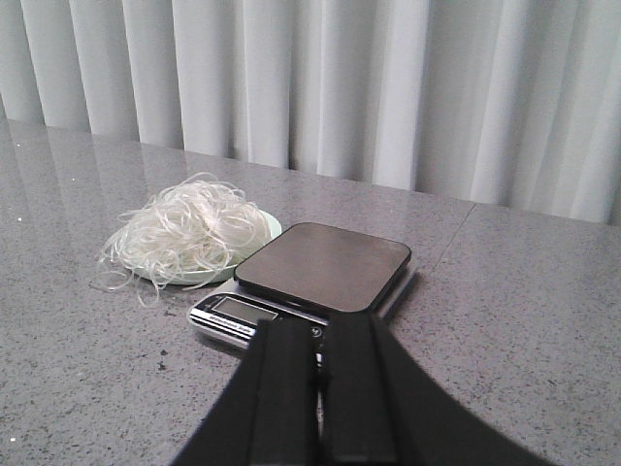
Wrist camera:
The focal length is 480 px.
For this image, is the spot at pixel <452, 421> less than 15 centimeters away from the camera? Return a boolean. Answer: true
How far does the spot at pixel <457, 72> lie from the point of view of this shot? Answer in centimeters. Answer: 70.3 centimeters
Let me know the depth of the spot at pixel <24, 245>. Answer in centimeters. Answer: 57.3 centimeters
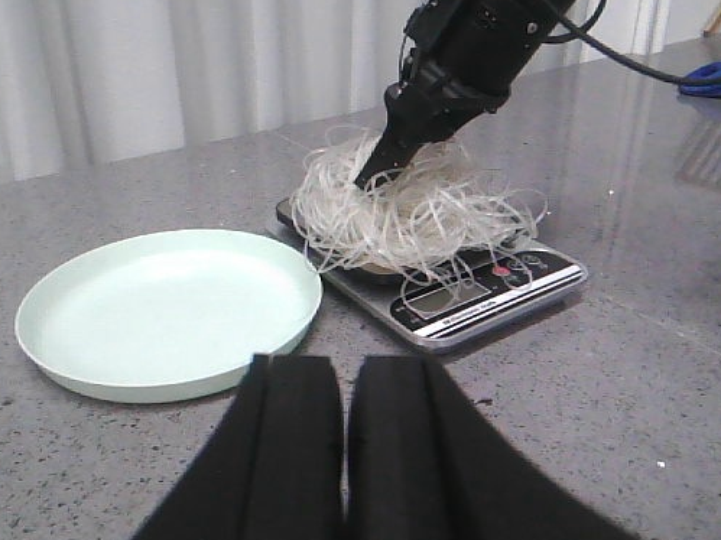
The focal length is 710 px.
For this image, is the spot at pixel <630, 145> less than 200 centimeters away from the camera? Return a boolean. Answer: true
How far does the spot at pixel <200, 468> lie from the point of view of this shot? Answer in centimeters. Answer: 8.4 centimeters
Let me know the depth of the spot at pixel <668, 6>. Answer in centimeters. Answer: 115.9 centimeters
